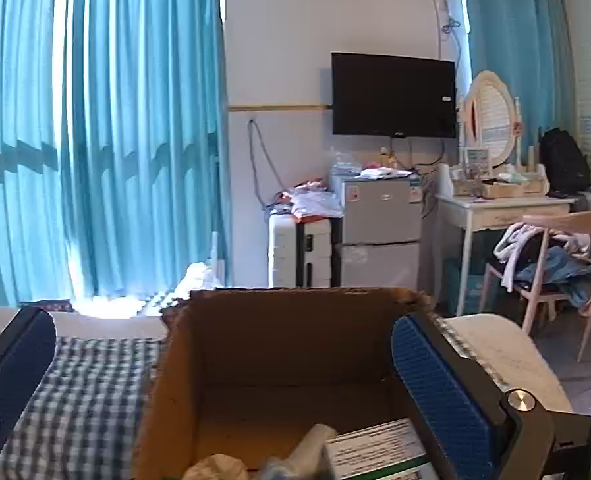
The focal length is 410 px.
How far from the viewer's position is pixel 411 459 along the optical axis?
284 mm

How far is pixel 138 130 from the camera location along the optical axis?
2.102m

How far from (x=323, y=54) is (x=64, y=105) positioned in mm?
1479

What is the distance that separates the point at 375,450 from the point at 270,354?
0.151 meters

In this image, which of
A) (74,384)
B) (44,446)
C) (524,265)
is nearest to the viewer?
(44,446)

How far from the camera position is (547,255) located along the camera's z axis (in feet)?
4.757

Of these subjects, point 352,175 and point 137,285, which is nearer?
point 352,175

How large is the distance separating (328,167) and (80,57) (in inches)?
61.25

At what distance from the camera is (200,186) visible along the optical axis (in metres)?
2.213

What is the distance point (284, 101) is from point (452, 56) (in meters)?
1.057

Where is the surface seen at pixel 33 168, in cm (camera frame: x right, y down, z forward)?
(-129.3, -33.4, 170.8)

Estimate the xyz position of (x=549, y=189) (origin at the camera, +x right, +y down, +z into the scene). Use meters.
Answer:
(1.563, -0.245, 2.118)

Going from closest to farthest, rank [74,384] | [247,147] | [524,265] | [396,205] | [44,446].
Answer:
[44,446] → [74,384] → [524,265] → [396,205] → [247,147]

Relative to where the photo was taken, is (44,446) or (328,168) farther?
(328,168)

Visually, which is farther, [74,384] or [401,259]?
[401,259]

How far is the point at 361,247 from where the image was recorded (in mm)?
1899

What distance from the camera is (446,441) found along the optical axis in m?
0.085

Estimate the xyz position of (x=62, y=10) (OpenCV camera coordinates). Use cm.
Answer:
(-129.9, -131.2, 178.4)

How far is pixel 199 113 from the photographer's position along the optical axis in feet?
6.938

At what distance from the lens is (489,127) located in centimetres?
213.5

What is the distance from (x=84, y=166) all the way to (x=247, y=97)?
101.5 centimetres

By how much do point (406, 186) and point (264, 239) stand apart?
830mm

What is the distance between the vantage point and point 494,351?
53.9 cm
